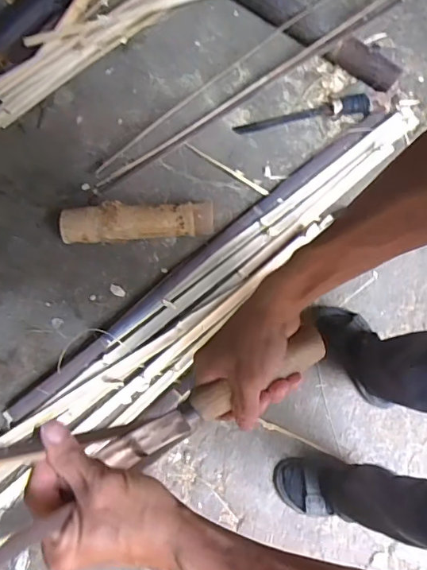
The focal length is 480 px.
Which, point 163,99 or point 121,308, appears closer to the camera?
point 121,308

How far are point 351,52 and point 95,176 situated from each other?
0.740 meters

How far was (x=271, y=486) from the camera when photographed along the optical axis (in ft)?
3.180

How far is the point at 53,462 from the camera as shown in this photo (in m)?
0.289

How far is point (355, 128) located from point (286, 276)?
40.26 inches

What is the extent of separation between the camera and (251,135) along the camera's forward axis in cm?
122.5

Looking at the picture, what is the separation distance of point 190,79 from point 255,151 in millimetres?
257

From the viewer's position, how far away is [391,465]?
3.214ft

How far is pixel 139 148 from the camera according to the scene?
1192mm

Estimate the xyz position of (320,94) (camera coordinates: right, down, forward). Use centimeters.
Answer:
(28.2, -50.3, 127.2)

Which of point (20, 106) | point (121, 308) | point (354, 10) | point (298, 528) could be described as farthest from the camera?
point (354, 10)

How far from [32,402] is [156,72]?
861 millimetres

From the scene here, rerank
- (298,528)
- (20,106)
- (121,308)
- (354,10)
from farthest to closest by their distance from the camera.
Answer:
1. (354,10)
2. (20,106)
3. (121,308)
4. (298,528)

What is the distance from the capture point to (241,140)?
3.992 feet

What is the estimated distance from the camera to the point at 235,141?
1.213 metres

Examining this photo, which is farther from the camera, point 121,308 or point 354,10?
point 354,10

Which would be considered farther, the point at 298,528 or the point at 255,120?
the point at 255,120

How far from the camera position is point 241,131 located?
4.019 feet

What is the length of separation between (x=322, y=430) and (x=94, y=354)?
51.0cm

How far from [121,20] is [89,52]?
0.115 m

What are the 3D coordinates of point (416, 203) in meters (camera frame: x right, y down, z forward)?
(0.132, -0.052, 0.311)

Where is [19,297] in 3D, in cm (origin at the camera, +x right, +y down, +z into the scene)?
(-43.3, 2.9, 106.7)

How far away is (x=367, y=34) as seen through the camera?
4.368 feet
